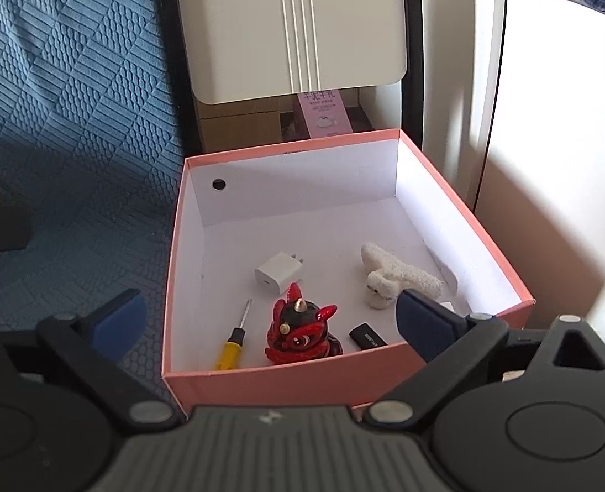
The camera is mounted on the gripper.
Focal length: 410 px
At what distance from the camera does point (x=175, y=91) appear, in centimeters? 48.4
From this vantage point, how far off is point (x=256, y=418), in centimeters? 5.9
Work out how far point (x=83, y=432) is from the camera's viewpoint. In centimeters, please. 5.0
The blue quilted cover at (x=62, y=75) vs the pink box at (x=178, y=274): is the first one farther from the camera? yes
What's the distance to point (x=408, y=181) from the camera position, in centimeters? 55.5
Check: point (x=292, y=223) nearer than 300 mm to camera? no
